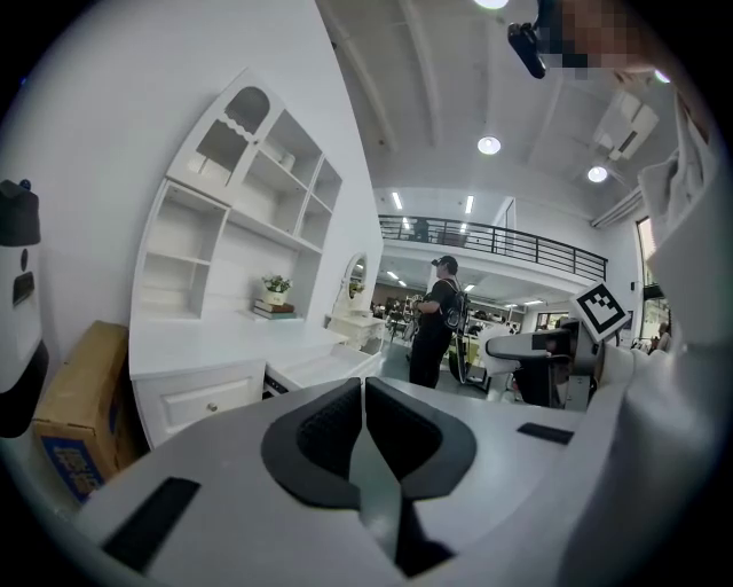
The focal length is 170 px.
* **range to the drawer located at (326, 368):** 32.1 inches
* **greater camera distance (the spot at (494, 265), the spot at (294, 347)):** the spot at (494, 265)
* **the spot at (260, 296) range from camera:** 41.5 inches
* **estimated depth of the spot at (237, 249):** 33.2 inches
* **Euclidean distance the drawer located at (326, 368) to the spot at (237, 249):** 32.4 inches
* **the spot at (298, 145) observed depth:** 34.3 inches
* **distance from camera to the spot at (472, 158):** 145.9 inches
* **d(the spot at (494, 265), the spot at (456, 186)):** 102.3 inches
